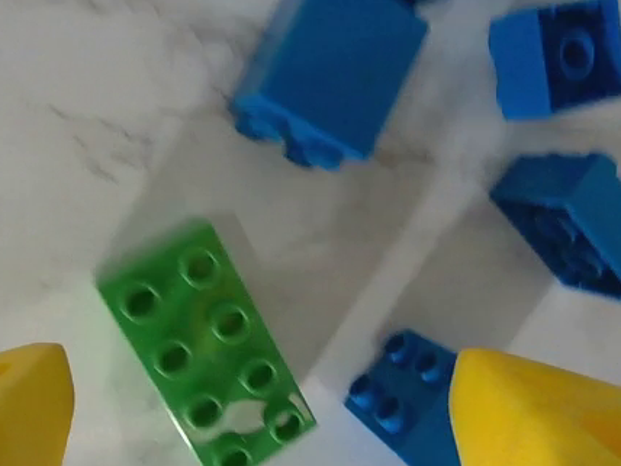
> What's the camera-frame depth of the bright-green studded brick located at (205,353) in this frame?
Maybe 5.5 inches.
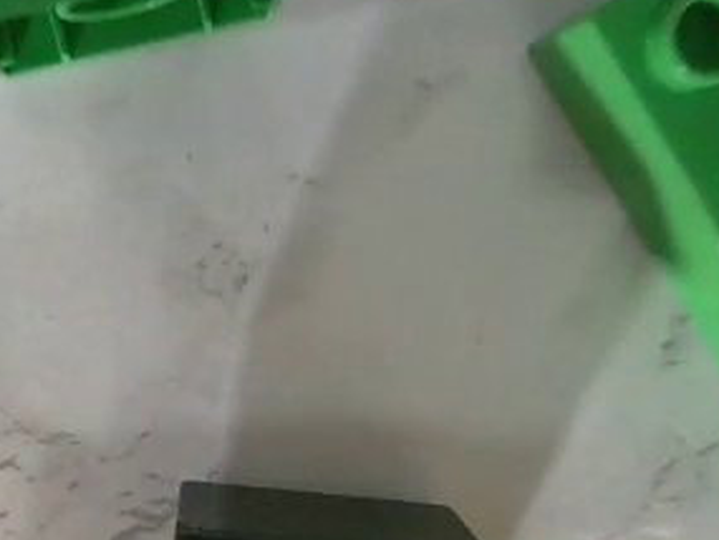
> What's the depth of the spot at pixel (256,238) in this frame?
Maybe 4.5 inches.
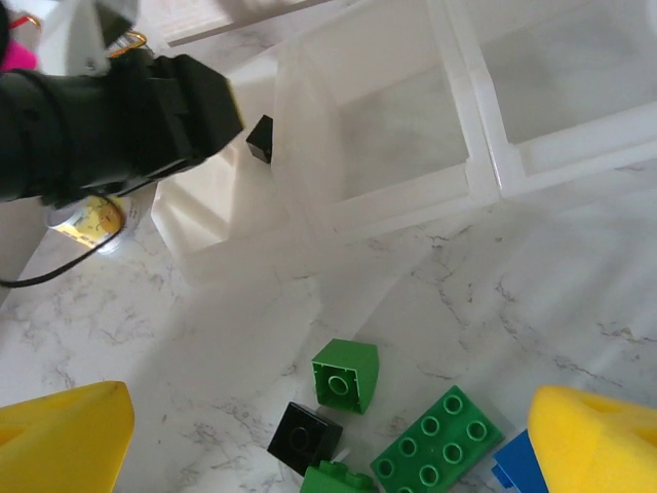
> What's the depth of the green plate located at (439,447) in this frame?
Maybe 7.9 inches.
